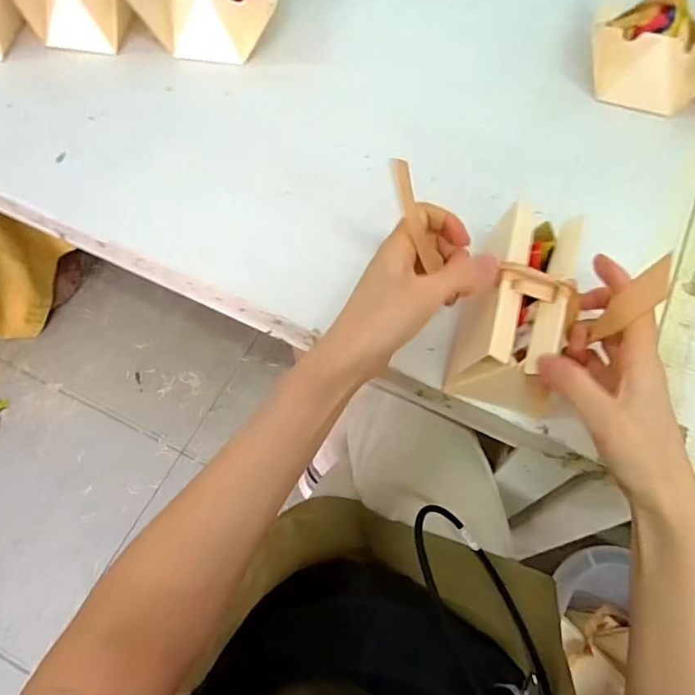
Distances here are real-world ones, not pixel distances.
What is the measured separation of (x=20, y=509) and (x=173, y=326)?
46.3cm

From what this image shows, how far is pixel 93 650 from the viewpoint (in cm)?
28.6

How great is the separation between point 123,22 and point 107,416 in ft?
2.582

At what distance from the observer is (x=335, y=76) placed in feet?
1.830

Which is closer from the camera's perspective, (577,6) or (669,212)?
(669,212)

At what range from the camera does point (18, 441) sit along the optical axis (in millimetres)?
1099

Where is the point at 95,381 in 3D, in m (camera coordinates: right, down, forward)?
(-0.533, 0.074, 1.161)

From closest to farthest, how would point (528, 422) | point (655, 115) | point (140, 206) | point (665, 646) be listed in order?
point (665, 646) → point (528, 422) → point (140, 206) → point (655, 115)

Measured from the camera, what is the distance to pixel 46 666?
285mm

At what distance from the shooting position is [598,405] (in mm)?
304

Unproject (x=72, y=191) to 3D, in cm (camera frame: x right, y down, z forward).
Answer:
(-24.0, -13.5, 48.8)

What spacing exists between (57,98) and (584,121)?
0.508 meters

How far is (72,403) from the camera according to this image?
3.729 ft

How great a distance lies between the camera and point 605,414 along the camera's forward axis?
302 millimetres

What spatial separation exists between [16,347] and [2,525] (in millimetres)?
384

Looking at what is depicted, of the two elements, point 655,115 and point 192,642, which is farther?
point 655,115

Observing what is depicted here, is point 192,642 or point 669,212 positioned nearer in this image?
point 192,642

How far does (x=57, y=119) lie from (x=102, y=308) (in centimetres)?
77.6

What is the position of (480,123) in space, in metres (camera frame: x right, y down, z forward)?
(0.127, -0.211, 0.530)

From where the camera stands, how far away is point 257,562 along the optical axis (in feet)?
1.626

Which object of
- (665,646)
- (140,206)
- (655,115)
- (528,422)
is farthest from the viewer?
(655,115)

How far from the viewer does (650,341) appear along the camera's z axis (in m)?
0.328

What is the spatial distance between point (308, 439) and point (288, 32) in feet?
1.484
